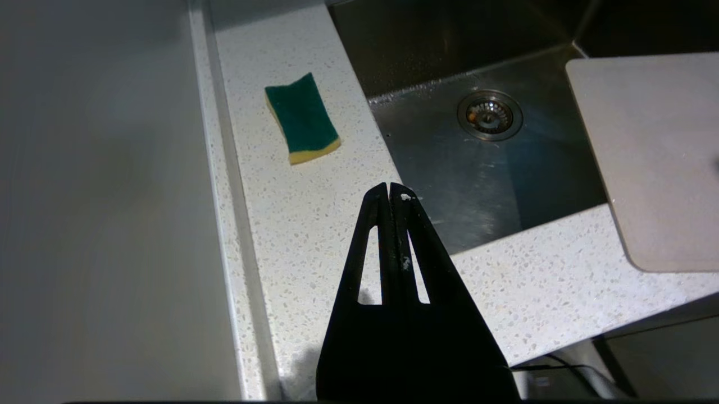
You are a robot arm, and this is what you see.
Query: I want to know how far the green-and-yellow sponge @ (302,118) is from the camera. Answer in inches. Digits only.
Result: 15.1
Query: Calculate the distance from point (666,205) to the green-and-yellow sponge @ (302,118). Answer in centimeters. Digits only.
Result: 35.8
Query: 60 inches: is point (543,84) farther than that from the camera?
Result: no
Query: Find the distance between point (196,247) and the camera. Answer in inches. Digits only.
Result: 10.5
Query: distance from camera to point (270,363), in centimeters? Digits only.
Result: 28.4
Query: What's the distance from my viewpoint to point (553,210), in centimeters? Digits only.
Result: 57.6
